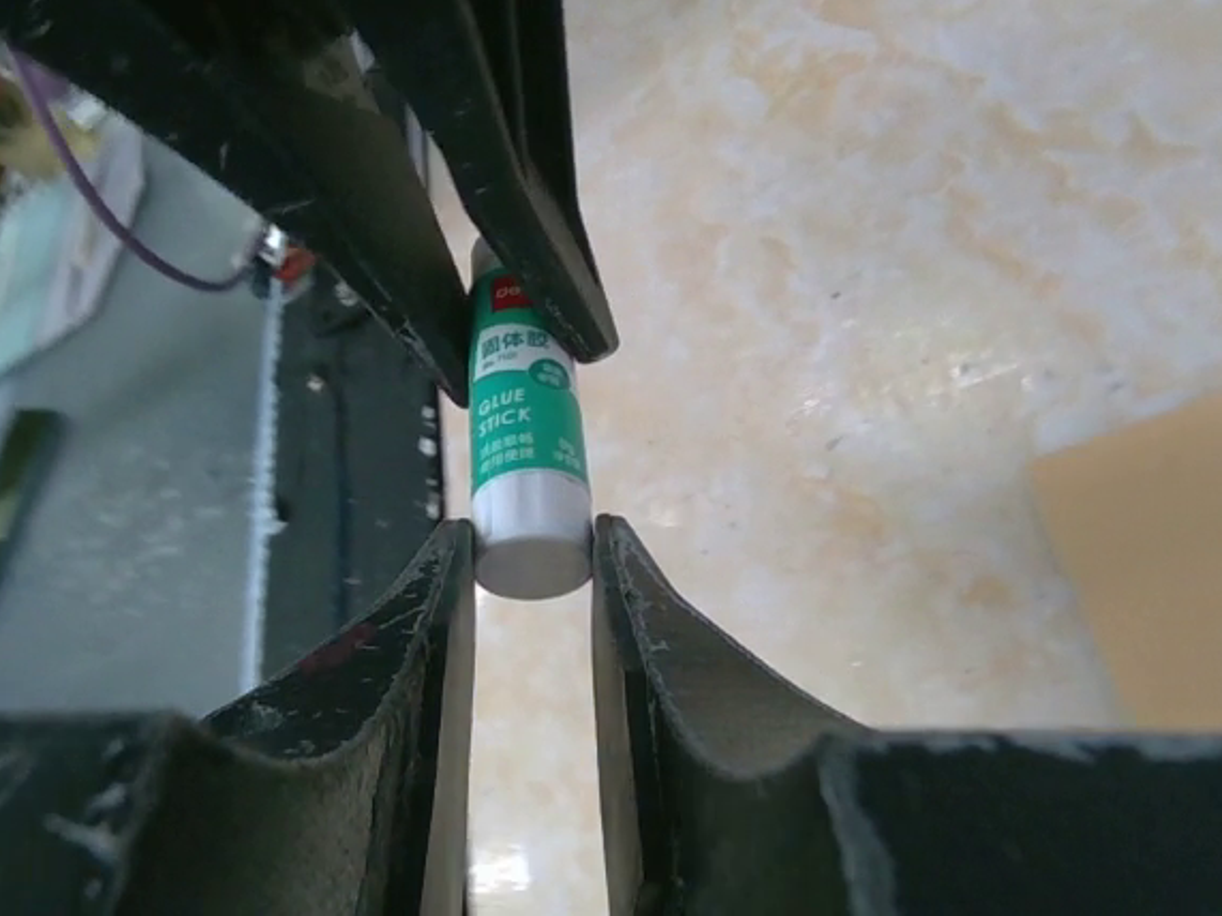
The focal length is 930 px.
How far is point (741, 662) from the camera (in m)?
0.089
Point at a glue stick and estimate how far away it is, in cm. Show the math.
Position in the image: (533, 508)
Endpoints: (471, 421), (578, 416)
Size in the image = sqrt((578 - 471)^2 + (421 - 416)^2) = 107 px
Physical size: about 1.7 cm
Depth = focal length * physical size / size in the image = 930 * 1.7 / 107 = 14.8 cm
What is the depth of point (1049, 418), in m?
0.285
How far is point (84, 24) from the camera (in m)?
0.116
